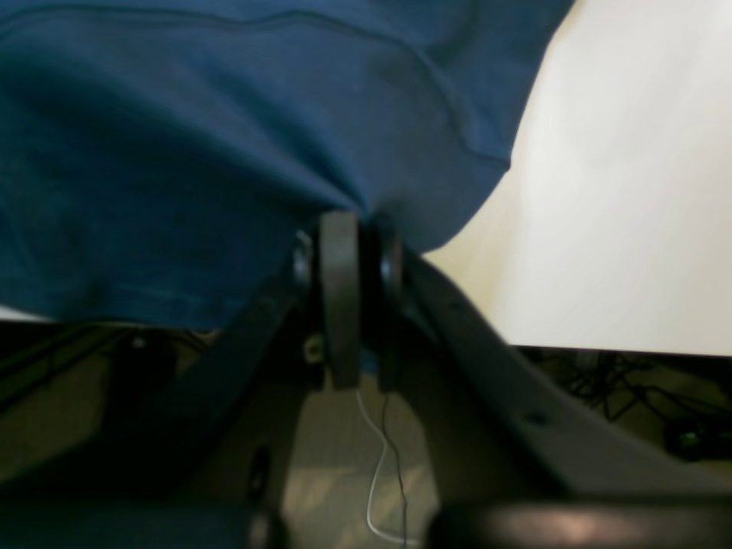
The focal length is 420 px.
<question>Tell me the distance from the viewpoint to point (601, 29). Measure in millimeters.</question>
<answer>201</answer>
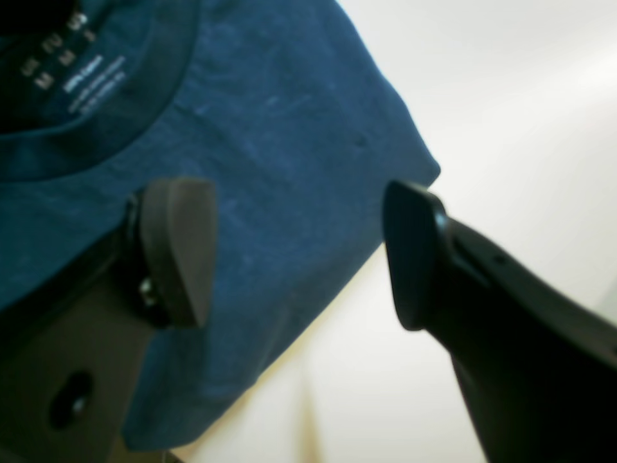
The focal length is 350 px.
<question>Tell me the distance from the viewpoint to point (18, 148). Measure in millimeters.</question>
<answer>153</answer>
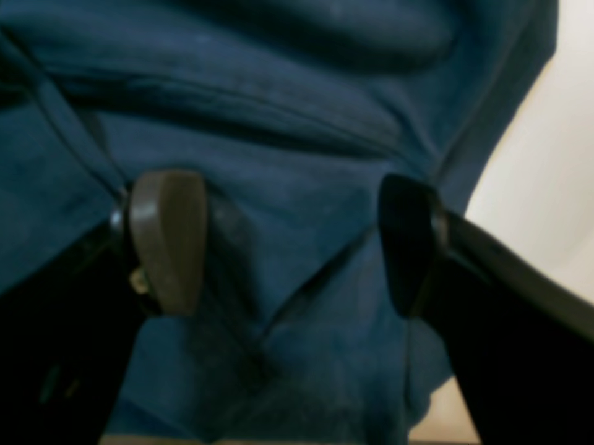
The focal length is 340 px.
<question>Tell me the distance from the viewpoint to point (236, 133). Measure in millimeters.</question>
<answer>106</answer>
